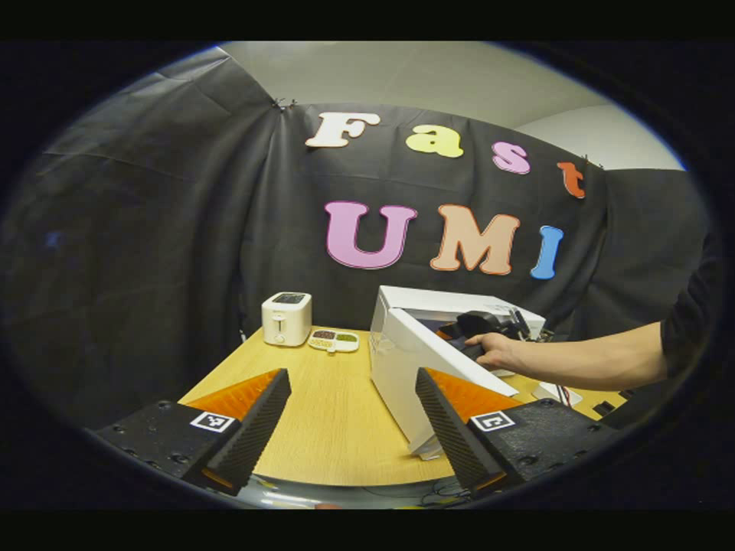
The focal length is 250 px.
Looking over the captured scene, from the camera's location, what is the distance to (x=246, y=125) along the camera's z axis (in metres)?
0.644

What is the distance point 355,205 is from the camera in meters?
0.806

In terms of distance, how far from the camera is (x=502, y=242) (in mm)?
827

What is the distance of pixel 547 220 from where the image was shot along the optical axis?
0.812 metres

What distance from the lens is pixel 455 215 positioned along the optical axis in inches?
31.69

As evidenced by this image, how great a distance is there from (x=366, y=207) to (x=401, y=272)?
0.281 meters

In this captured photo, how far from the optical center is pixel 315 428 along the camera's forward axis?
0.349 metres

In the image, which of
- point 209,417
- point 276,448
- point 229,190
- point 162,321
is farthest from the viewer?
point 229,190

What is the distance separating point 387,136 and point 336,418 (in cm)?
97.1

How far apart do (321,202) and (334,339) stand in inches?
21.31

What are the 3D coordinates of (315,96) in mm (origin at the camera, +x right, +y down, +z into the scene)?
(-209, -876, 760)

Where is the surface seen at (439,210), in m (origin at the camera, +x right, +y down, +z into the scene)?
(0.255, -0.261, 0.804)

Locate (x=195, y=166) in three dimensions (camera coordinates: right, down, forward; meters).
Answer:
(-0.505, -0.376, 0.524)

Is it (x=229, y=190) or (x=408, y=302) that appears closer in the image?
(x=408, y=302)

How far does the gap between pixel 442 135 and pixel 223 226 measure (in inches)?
34.65

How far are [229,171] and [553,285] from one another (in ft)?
4.483

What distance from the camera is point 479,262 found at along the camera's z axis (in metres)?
0.842

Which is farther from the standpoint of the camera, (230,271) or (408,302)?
(230,271)

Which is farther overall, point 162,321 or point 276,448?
point 162,321

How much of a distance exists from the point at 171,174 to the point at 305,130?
52.9 centimetres

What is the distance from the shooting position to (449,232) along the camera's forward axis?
81.7cm

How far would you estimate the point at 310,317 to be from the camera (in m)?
0.824

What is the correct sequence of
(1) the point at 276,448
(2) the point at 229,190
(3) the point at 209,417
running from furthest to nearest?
(2) the point at 229,190, (1) the point at 276,448, (3) the point at 209,417
